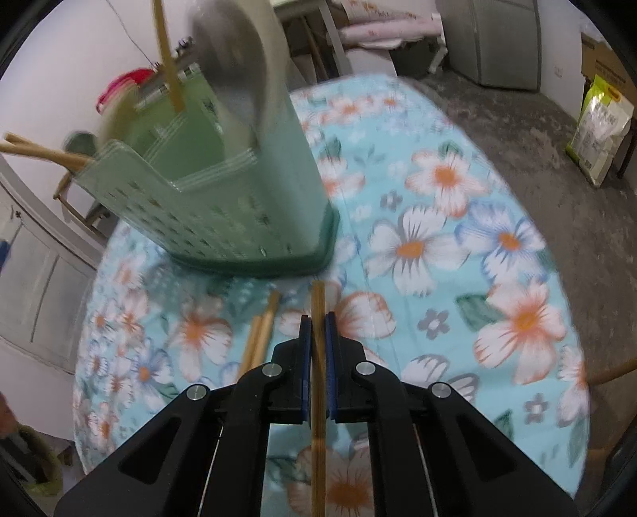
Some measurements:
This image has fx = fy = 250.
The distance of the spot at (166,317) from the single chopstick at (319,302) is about 15.2cm.
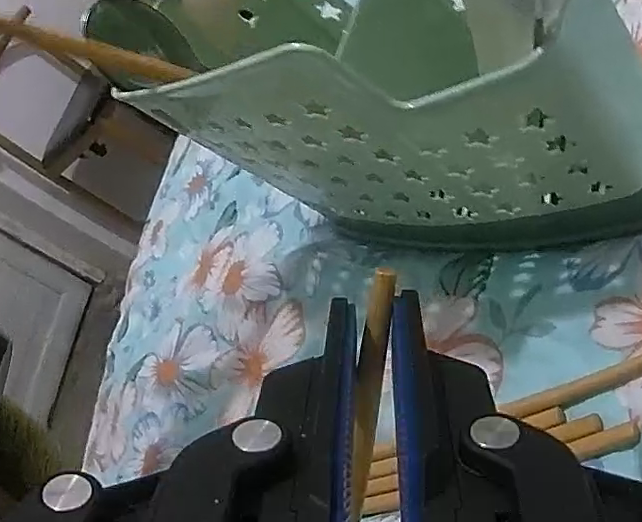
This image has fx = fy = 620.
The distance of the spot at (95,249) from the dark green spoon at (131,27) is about 169.1cm.
